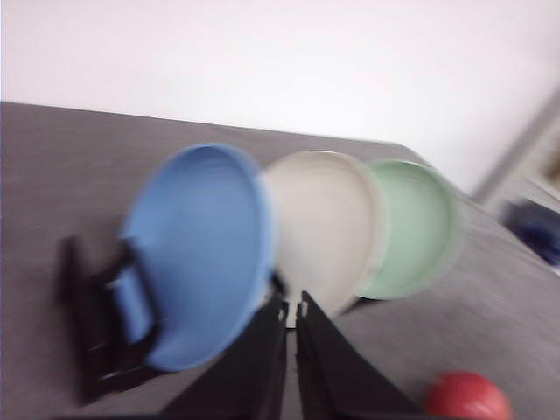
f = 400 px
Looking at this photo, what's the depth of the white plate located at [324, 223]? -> 18.3 inches
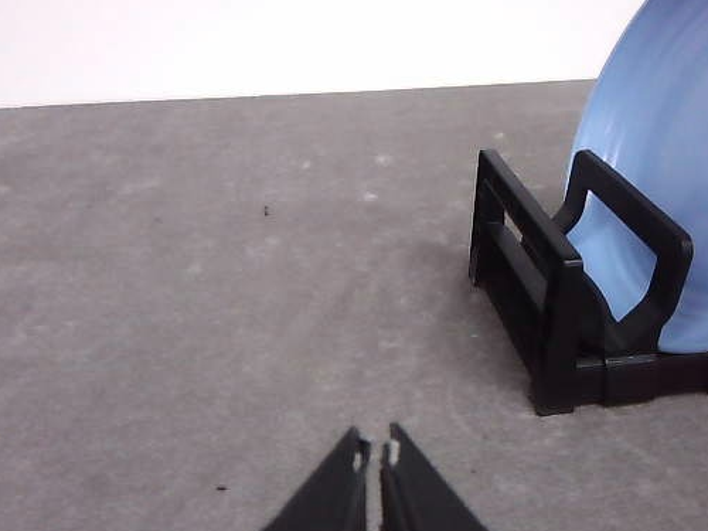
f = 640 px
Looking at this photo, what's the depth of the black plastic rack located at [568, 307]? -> 9.9 inches
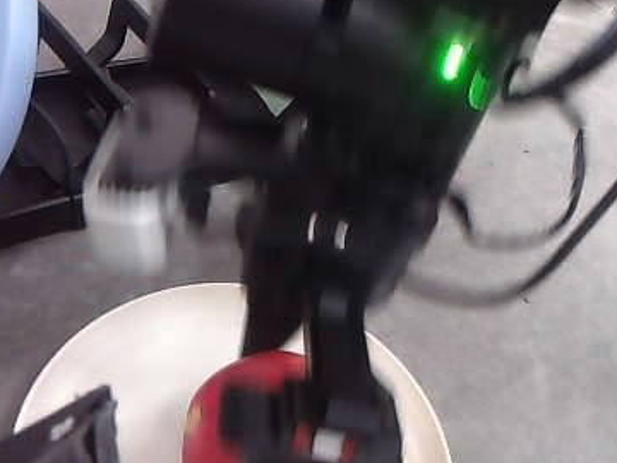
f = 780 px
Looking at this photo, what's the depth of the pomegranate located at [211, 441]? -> 12.6 inches
